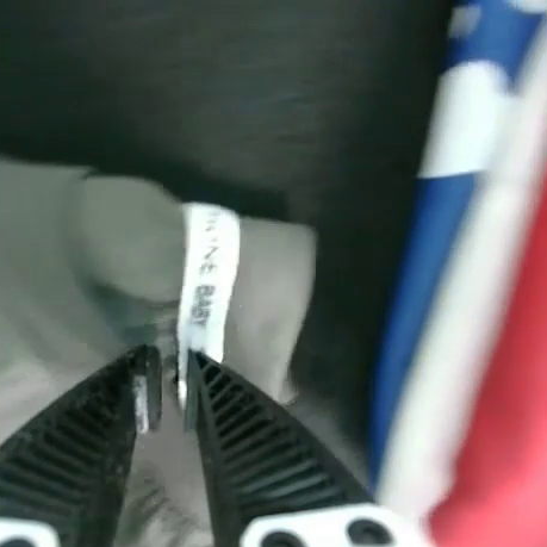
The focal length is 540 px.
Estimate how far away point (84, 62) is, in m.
0.12
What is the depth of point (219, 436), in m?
0.10
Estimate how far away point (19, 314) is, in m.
0.14
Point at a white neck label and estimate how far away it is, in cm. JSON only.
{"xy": [209, 280], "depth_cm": 13.0}
